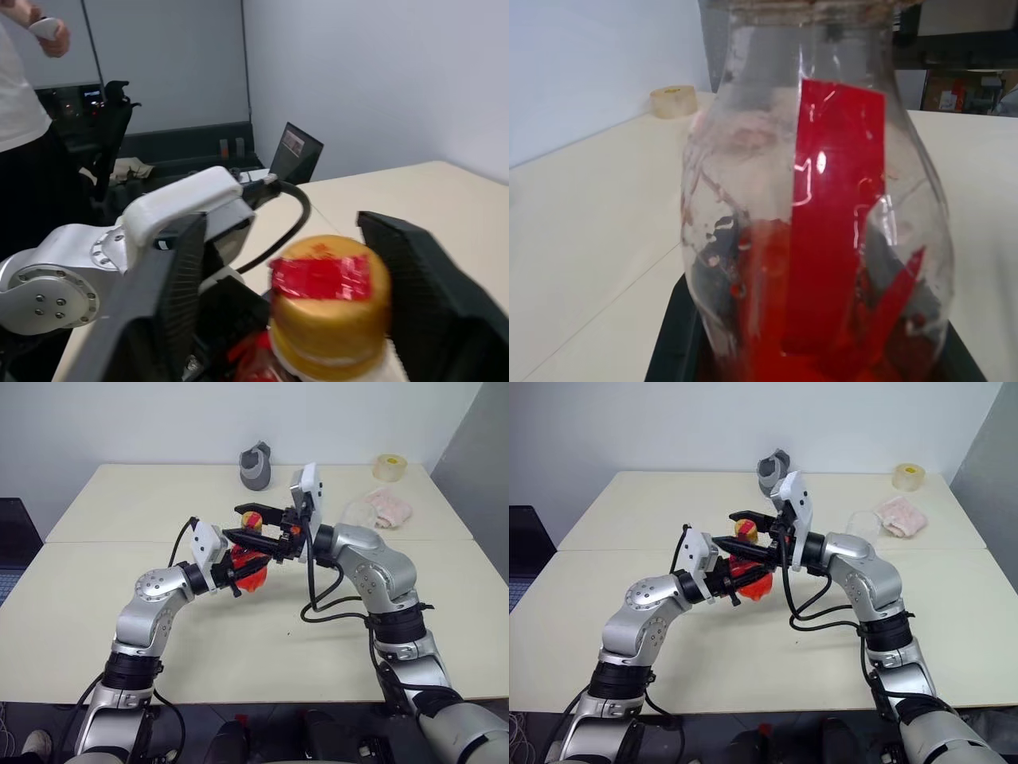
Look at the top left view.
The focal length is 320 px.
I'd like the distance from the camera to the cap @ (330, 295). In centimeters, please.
7.5 cm.
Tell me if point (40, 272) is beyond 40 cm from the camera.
No
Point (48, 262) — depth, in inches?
Around 7.2 in.
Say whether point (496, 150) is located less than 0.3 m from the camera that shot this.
No
